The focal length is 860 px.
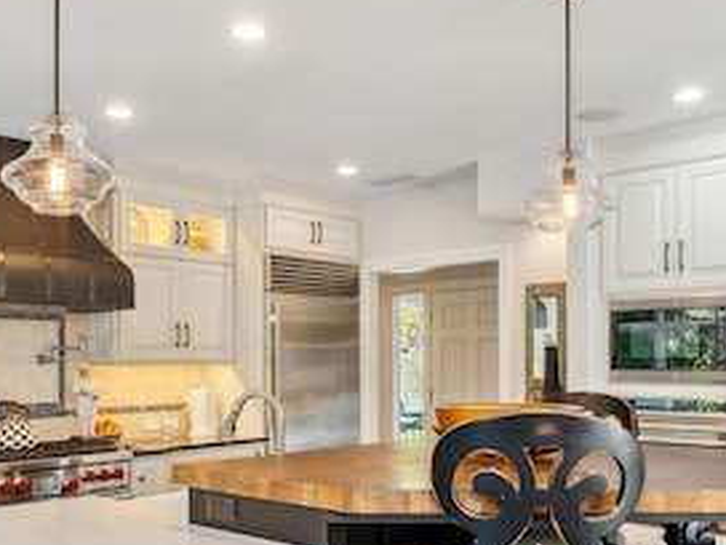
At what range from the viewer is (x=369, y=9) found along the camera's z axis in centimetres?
304

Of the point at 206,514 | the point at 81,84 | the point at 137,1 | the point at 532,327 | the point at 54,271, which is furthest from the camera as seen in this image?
the point at 532,327

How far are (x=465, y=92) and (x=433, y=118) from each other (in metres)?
0.43

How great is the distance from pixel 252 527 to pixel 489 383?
3.60 meters

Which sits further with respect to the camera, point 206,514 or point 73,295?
point 73,295

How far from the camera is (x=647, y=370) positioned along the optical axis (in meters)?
4.57

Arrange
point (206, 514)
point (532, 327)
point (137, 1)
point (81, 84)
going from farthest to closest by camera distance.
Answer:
point (532, 327), point (81, 84), point (137, 1), point (206, 514)

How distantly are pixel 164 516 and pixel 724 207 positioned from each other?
3.16 metres

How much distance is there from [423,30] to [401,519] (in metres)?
1.90

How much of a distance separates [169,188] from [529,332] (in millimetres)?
2401

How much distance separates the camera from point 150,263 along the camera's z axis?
5.23 m

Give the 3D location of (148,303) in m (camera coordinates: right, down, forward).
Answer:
(-1.31, 0.19, 5.18)

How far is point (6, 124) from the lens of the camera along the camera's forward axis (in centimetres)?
435

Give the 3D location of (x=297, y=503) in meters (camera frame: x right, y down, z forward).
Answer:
(-0.16, 0.58, 2.10)

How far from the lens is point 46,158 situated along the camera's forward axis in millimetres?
2479

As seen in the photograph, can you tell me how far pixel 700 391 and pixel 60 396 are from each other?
3545 mm

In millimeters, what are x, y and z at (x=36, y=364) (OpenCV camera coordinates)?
(-1923, 542, 4932)

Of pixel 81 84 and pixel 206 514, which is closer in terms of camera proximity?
pixel 206 514

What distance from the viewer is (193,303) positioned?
5.43 metres

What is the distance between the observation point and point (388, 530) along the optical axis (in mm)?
2786

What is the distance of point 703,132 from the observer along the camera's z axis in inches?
175

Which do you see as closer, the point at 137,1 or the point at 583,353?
the point at 137,1

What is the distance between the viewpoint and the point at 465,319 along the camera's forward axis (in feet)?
19.2
